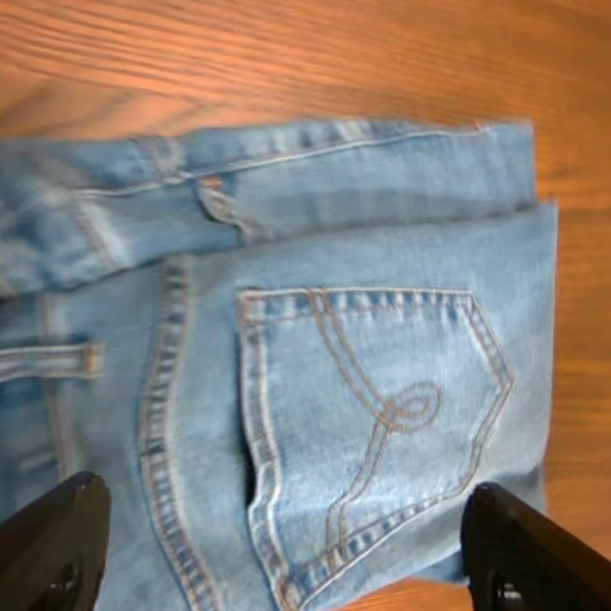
> Compute the distance between the fingertips and the jeans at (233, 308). Roughly is fine.
133 mm
